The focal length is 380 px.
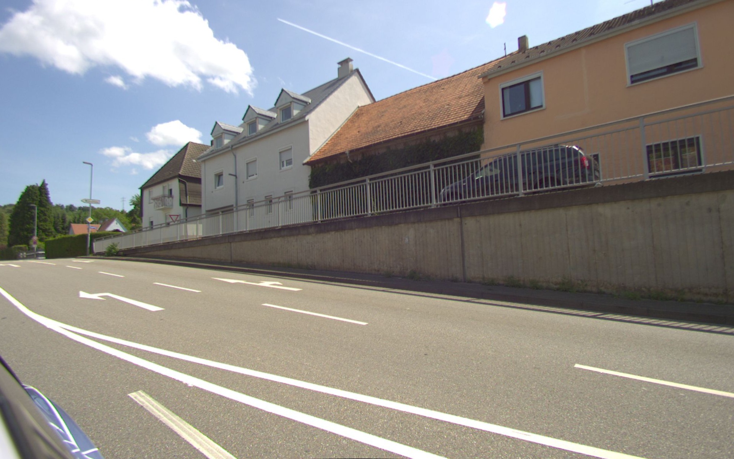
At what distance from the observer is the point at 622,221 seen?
25.3 feet

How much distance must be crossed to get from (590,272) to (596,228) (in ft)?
2.98

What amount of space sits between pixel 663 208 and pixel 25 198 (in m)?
90.7

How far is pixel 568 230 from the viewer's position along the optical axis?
839cm

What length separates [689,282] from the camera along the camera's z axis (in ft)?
23.1

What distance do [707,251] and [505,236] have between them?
144 inches

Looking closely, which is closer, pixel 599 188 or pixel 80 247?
pixel 599 188

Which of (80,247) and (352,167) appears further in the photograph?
(80,247)

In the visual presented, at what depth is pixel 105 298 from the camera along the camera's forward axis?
30.5ft

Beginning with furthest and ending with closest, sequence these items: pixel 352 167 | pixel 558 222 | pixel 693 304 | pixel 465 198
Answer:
pixel 352 167 > pixel 465 198 > pixel 558 222 > pixel 693 304

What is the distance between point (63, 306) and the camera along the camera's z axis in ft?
27.8

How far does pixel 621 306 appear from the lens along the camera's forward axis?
6.84 meters

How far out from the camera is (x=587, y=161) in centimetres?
826

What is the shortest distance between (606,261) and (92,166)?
133 feet

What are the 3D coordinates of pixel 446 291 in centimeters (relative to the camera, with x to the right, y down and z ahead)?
(203, 147, 910)

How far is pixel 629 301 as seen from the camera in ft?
23.3

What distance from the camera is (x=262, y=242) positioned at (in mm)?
16285

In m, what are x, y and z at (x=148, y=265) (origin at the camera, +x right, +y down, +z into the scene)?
(-11.48, 1.97, 20.55)

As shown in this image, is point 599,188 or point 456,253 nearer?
point 599,188

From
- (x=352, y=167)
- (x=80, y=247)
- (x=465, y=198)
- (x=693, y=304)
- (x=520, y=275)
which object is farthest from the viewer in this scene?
(x=80, y=247)

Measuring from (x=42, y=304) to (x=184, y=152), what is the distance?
34341mm

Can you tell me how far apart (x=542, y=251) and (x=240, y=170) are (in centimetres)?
2480

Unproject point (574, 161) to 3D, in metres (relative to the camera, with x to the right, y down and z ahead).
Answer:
(4.71, -1.42, 8.42)
